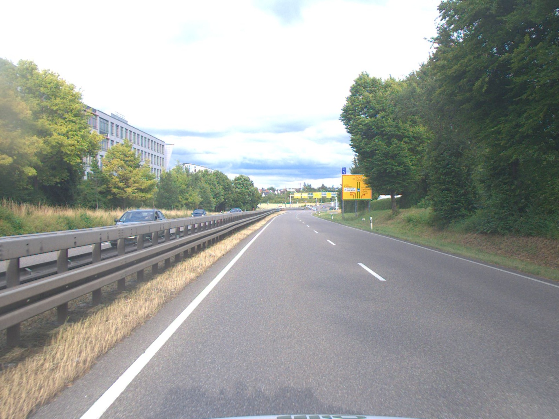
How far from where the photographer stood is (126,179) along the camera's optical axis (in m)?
80.1

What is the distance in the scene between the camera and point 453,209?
3444 cm

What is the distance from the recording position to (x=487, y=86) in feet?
76.4

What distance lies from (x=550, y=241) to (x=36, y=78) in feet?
139

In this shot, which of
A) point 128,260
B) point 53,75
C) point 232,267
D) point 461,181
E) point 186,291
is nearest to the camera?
point 128,260

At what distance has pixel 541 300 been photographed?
9648 millimetres

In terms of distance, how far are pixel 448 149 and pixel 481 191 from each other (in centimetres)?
416

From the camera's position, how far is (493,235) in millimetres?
27500

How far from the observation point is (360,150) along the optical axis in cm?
5425

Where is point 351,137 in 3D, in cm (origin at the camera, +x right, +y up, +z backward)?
(670, 644, -5255)

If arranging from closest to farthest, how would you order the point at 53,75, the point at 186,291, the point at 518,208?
1. the point at 186,291
2. the point at 518,208
3. the point at 53,75

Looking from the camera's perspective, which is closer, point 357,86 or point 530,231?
point 530,231

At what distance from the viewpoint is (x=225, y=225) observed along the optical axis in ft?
85.7

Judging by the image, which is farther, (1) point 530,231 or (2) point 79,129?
(2) point 79,129

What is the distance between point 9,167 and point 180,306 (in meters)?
38.9

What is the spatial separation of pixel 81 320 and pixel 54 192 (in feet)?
188

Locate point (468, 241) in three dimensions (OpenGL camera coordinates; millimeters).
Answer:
(9754, -1559, -28864)

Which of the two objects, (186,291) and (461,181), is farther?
(461,181)

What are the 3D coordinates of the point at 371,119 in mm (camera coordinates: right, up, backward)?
(8374, 7738, -50808)

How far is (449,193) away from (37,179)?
36435 millimetres

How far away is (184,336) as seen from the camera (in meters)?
6.74

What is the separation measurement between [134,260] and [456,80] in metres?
20.0

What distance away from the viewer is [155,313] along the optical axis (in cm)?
814
